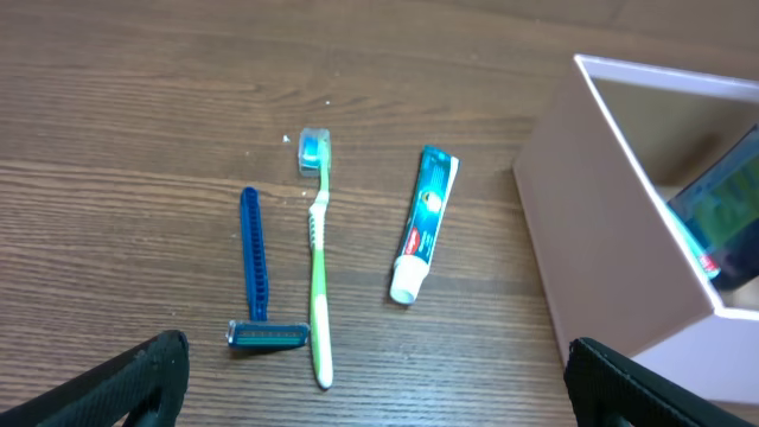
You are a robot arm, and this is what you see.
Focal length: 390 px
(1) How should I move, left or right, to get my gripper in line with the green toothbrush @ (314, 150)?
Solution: Left.
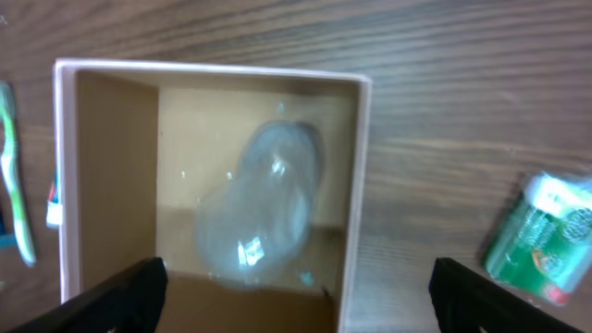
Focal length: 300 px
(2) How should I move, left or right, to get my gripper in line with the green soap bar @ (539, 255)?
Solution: Right.
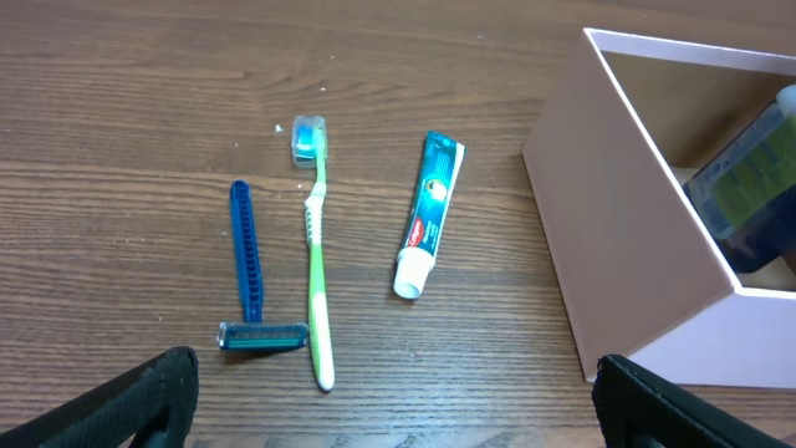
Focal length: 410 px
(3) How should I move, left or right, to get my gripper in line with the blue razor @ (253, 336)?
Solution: Left.
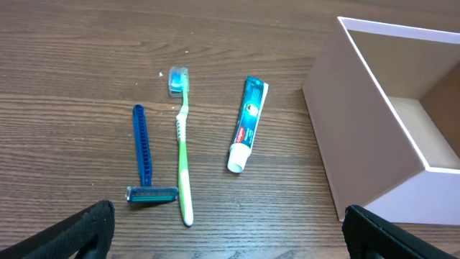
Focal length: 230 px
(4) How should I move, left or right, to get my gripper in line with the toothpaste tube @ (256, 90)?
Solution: Right.
